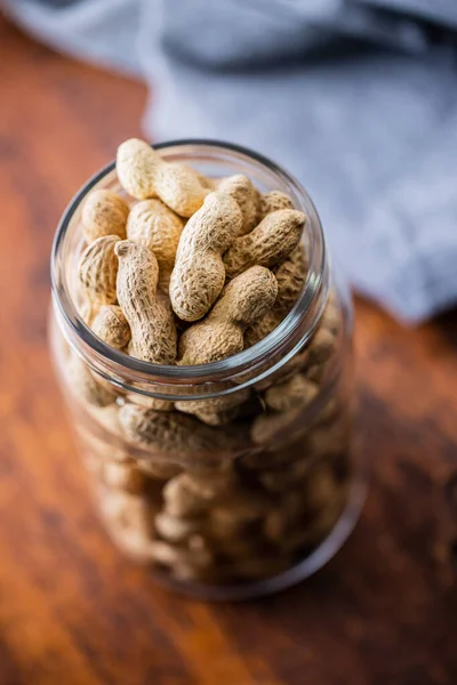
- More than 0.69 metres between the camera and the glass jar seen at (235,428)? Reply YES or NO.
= NO
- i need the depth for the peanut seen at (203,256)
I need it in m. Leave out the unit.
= 0.389
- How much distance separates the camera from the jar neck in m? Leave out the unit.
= 0.384
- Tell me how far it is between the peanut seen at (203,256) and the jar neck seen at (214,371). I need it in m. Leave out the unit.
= 0.035
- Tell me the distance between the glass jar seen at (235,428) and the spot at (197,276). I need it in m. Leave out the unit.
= 0.061
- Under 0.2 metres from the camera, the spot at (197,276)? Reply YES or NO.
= NO
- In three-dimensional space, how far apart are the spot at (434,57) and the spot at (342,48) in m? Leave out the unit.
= 0.040
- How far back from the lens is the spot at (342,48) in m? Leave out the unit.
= 0.569
